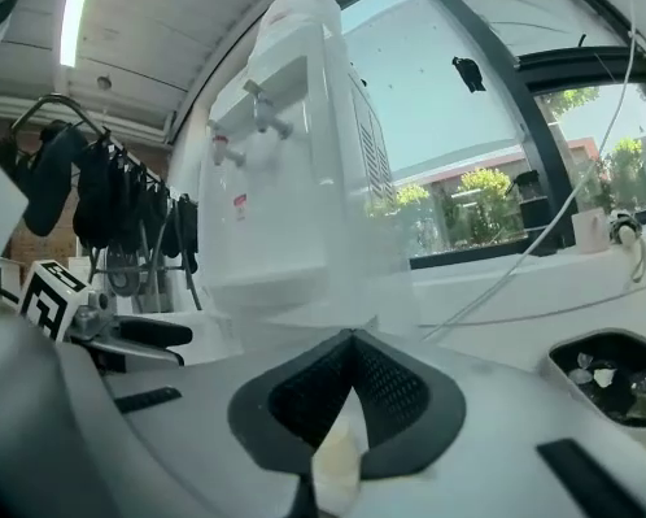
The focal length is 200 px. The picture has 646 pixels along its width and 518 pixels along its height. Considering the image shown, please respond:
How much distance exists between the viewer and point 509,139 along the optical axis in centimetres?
44.4

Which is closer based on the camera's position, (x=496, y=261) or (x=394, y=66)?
(x=496, y=261)

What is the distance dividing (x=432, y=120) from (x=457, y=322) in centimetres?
79.4

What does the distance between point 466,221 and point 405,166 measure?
342mm

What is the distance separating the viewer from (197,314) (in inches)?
13.02

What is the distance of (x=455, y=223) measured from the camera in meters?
0.638

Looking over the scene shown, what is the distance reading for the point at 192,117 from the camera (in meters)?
1.971

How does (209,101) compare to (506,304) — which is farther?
(209,101)

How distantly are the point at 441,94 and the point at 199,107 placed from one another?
2953mm

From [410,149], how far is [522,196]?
48.4 cm

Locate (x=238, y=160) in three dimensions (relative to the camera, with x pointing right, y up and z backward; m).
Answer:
(-0.150, 0.164, -0.302)

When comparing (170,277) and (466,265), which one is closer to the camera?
(466,265)

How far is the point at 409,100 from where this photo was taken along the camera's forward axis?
2.212 feet

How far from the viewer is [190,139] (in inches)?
77.73

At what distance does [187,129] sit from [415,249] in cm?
298.5

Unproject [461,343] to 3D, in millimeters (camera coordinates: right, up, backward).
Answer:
(290, -191, -348)

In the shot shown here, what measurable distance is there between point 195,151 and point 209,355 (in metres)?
2.633

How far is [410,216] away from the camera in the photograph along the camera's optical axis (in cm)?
74.9

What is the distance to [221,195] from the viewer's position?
0.327m

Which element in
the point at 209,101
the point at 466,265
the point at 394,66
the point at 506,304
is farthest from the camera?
the point at 209,101

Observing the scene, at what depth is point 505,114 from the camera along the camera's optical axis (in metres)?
0.429

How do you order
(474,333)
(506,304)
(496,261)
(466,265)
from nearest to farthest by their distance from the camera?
(506,304), (474,333), (496,261), (466,265)

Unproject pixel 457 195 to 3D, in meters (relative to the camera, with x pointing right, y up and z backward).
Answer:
(0.514, 0.239, -0.620)
